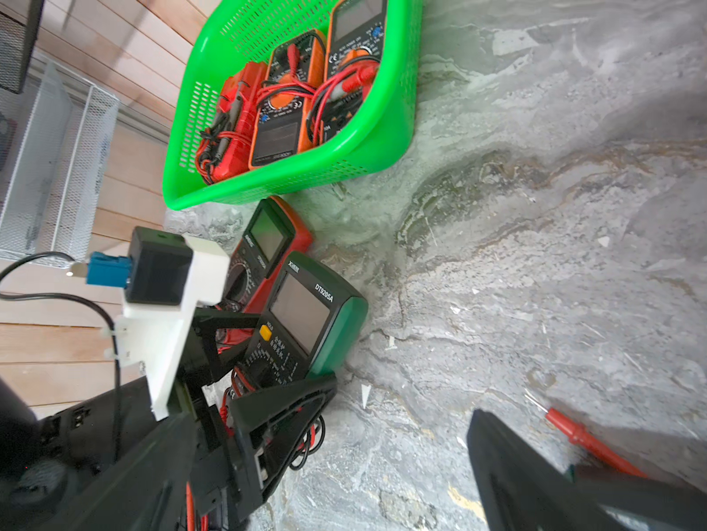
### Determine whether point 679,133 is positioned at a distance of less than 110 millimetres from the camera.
no

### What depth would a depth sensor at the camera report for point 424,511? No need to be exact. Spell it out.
two hundred twenty-two millimetres

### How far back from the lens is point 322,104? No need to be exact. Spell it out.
two hundred sixty-four millimetres

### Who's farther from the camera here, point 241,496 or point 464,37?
point 464,37

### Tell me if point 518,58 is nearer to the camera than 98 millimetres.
no

